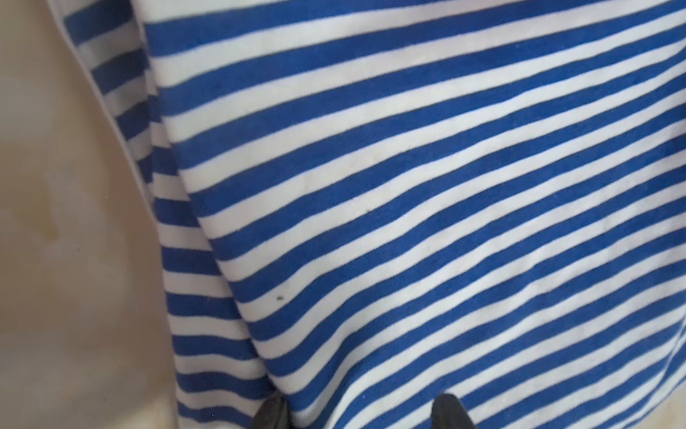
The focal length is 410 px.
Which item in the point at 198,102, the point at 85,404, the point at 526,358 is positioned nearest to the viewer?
the point at 198,102

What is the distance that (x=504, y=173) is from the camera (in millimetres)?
118

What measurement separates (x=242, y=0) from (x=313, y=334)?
2.95 inches

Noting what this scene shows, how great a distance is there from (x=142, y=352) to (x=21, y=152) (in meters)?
0.05

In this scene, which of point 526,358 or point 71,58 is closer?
point 71,58

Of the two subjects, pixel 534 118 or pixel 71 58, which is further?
pixel 534 118

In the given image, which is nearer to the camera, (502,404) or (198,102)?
(198,102)

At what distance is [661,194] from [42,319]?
0.19 meters

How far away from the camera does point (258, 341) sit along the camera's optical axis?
102 mm

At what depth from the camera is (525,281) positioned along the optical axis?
0.440 feet

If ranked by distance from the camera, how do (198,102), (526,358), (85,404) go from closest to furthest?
(198,102) < (85,404) < (526,358)

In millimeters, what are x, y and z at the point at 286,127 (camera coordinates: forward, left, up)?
(90, 12, 18)

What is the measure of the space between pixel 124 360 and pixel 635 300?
17.2cm

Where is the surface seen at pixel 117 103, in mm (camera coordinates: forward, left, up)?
(86, 47, 22)

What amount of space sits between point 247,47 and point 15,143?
0.05m

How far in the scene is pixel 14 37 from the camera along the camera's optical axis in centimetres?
8.3

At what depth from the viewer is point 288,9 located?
81 millimetres

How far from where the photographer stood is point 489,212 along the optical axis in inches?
4.73

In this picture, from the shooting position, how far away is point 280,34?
0.271 feet

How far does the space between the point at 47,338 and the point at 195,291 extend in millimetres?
33

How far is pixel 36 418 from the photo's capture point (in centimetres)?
10.0

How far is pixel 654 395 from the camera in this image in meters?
0.18

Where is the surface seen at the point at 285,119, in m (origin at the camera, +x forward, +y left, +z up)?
(0.090, 0.013, 0.020)
